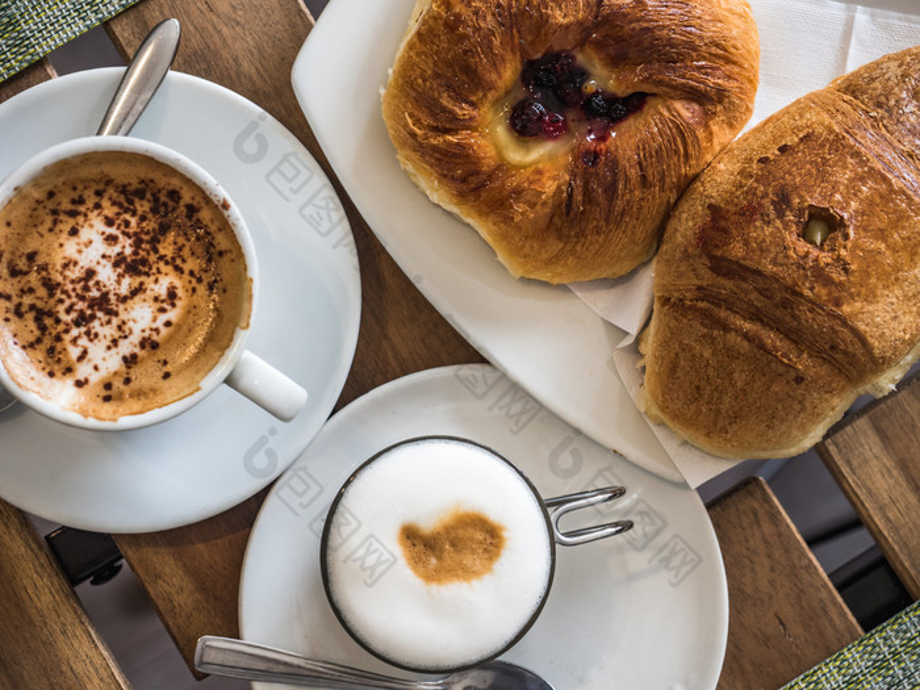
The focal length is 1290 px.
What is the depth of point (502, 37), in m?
0.368
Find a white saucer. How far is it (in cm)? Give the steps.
Location: (594, 585)
Edge pixels: (271, 490), (724, 593)
Apparent size = √((724 - 271)² + (593 - 490)²) = 465 px
Real size ≈ 14.1 cm
Depth = focal length × real size / apparent size = 1290 × 14.1 / 465 = 39.1 cm
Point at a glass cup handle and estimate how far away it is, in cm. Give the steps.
Location: (580, 504)
Edge pixels: (550, 522), (631, 521)
Apparent size = √((631 - 550)² + (522 - 521)²) = 81 px
Real size ≈ 2.4 cm
Depth = focal length × real size / apparent size = 1290 × 2.4 / 81 = 38.2 cm
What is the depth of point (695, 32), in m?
0.372
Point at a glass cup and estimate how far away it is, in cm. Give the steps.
Location: (446, 552)
Edge pixels: (325, 589), (622, 494)
Apparent size = √((622 - 325)² + (589 - 494)²) = 312 px
Real size ≈ 8.8 cm
Depth = focal length × real size / apparent size = 1290 × 8.8 / 312 = 36.4 cm
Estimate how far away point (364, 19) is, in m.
0.386
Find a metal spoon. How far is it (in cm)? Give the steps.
Location: (141, 79)
Edge pixels: (108, 136), (175, 20)
Apparent size = √((175 - 108)² + (136 - 20)²) = 134 px
Real size ≈ 3.8 cm
Depth = focal length × real size / apparent size = 1290 × 3.8 / 134 = 36.6 cm
